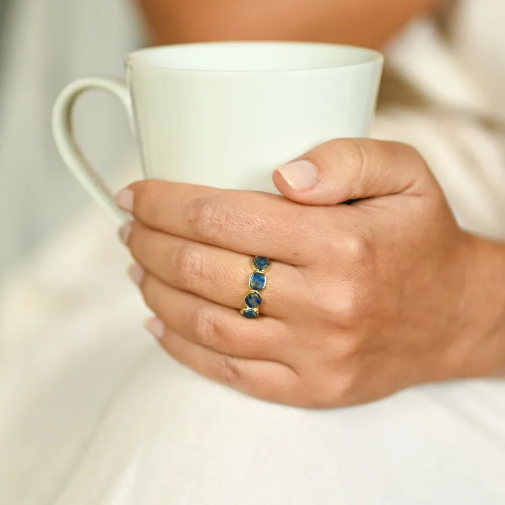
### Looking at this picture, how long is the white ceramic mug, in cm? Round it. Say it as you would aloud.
Eleven centimetres

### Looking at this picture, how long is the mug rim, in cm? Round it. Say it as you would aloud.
Nine centimetres

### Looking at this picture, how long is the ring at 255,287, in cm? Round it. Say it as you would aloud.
Two centimetres

